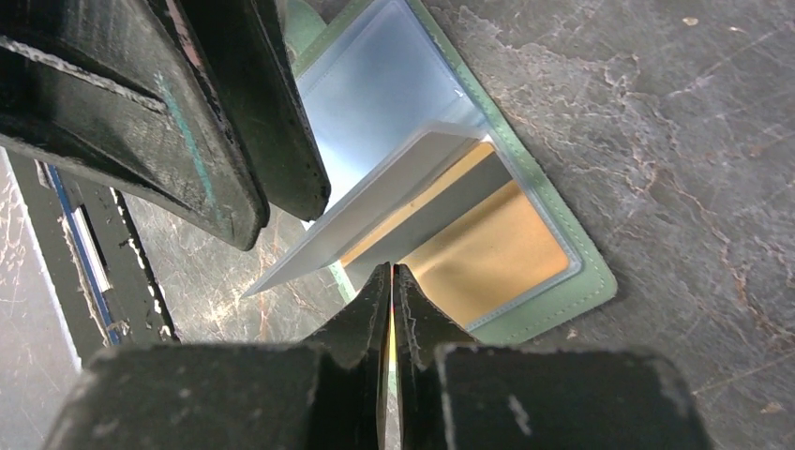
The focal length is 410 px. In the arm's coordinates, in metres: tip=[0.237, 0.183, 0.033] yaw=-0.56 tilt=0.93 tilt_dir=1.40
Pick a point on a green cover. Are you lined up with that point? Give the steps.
Green cover: pixel (577, 294)
Going straight down, the gripper lands at: (415, 264)
Offset right in the picture: about 0.062 m
Offset up in the picture: about -0.007 m
Picture right, in the arm's axes = (cos(yaw), sin(yaw)) = (cos(-0.56), sin(-0.56)) = (0.847, -0.531)
Picture up, in the arm's axes = (-sin(yaw), cos(yaw)) = (0.531, 0.847)
Move = offset right * picture right + offset up * picture up = 0.062 * (0.847, -0.531) + (-0.007) * (0.531, 0.847) = (0.049, -0.039) m
Goal = tip + move = (0.237, 0.183) + (0.049, -0.039) = (0.286, 0.144) m
Length of the move = sqrt(0.049^2 + (-0.039)^2) = 0.063 m
Lined up (within 0.02 m)? 0.063 >= 0.02, so no
